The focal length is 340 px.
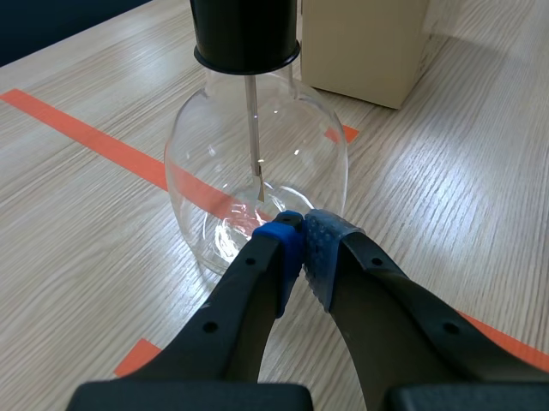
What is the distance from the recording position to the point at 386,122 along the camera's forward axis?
0.924 ft

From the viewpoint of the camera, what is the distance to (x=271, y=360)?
0.165m

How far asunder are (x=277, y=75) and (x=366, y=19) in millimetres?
175

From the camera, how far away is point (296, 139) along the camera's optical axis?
0.144 m

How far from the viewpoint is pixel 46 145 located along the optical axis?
0.930ft

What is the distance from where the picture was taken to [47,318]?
184 mm

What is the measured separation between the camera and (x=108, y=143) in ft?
0.922

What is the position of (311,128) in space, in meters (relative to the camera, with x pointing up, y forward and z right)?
(0.037, 0.147, 0.015)

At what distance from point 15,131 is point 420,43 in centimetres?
35.1

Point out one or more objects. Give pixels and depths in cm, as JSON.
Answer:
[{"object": "electroscope flask", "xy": [215, 171], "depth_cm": 14.5}]

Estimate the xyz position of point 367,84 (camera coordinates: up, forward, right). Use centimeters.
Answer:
(11.1, 28.9, 7.8)

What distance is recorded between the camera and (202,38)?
0.378 feet

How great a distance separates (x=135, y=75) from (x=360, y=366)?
14.25 inches

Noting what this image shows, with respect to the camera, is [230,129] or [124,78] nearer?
[230,129]

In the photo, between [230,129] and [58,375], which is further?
[58,375]

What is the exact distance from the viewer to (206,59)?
120 millimetres

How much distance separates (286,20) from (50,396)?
0.195m
